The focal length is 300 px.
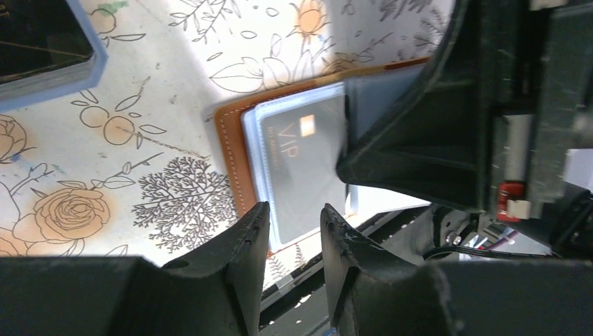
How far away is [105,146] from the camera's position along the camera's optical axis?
127 millimetres

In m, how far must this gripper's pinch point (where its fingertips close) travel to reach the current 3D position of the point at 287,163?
0.029

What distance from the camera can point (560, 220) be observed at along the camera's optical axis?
259 mm

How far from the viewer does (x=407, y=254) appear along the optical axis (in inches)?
11.28

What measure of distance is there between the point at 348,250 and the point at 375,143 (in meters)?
0.085

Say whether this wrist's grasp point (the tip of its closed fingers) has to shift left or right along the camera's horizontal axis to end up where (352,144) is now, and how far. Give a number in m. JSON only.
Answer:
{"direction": "right", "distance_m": 0.036}

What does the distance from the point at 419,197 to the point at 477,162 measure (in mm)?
39

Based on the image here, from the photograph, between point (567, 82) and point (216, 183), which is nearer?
point (567, 82)

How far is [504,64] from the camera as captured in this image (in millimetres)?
102

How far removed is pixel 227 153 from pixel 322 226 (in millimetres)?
61

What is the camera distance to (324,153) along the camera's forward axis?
0.581 ft

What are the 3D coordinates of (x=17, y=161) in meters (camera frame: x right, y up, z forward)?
(-0.107, 0.004, 0.114)

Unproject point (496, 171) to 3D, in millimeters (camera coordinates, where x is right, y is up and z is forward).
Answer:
(79, 0, 119)

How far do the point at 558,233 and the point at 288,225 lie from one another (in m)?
0.245

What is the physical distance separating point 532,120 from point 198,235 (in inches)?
6.30

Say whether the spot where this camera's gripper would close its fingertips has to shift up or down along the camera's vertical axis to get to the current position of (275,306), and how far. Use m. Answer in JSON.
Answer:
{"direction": "down", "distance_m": 0.083}

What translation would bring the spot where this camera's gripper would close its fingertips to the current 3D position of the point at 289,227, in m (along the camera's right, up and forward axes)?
(-0.003, -0.016, 0.037)

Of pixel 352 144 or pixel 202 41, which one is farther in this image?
pixel 352 144

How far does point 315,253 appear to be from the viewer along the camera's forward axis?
0.724 feet

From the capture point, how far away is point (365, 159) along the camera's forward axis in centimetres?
16.7

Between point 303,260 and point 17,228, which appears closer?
point 17,228

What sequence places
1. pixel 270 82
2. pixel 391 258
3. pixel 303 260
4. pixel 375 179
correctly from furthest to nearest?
pixel 303 260
pixel 375 179
pixel 270 82
pixel 391 258

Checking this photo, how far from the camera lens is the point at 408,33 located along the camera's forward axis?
0.603 ft

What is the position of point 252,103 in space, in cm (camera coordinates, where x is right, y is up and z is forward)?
(-2.3, 3.3, 14.9)

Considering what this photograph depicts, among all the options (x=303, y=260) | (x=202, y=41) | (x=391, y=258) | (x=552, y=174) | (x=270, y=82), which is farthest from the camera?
(x=303, y=260)

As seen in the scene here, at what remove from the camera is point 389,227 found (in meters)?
0.260

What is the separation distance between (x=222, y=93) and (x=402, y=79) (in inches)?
4.09
